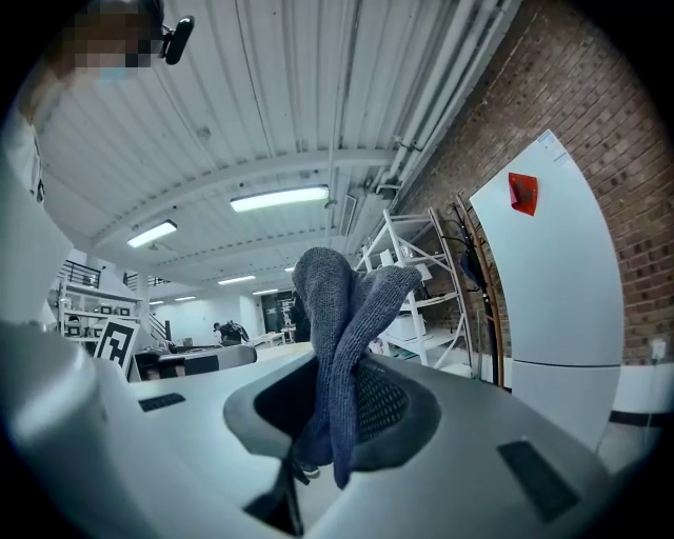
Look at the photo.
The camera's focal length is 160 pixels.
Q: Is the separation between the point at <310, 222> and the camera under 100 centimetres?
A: no
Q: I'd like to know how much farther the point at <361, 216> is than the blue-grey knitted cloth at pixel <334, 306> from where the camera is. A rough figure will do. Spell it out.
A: two hundred forty-nine centimetres
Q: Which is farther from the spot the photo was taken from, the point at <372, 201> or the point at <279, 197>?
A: the point at <372, 201>
